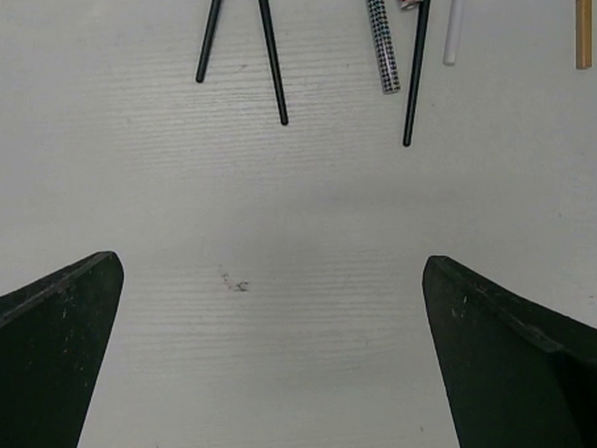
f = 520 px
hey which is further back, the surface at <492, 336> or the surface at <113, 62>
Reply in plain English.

The surface at <113, 62> is farther.

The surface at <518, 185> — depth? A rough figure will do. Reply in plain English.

Its depth is about 31 cm.

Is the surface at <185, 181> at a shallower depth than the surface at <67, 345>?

no

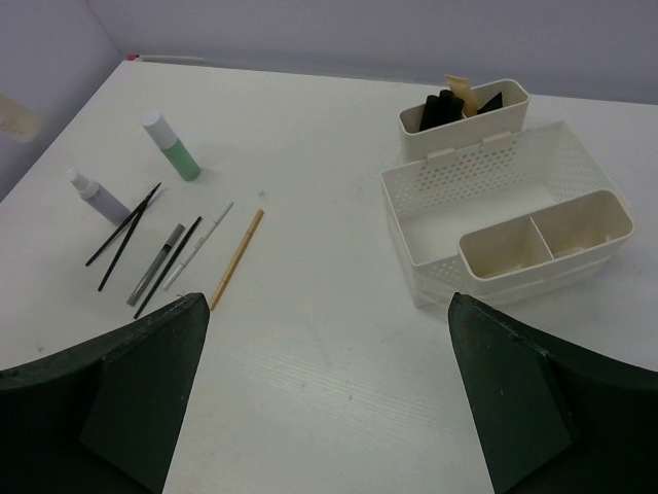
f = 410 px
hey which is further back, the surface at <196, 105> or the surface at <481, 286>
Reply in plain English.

The surface at <196, 105> is farther.

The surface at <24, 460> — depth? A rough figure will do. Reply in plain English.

Its depth is about 6 cm.

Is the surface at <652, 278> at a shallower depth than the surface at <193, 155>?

yes

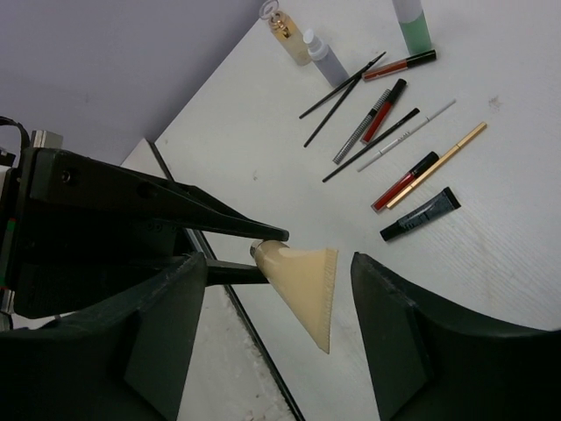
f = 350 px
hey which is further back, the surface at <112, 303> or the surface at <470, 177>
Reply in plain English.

The surface at <470, 177> is farther.

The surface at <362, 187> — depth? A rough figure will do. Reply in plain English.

Its depth is about 48 cm.

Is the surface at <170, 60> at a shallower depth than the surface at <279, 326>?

no

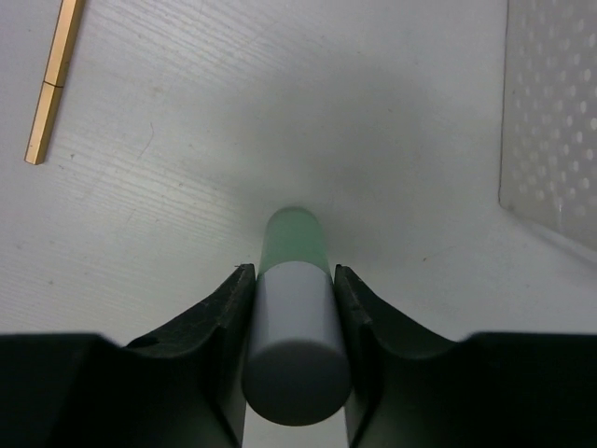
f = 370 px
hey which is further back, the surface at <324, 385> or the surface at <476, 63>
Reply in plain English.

The surface at <476, 63> is farther.

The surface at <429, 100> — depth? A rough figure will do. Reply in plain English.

Its depth is about 19 cm.

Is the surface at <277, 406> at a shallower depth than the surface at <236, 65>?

yes

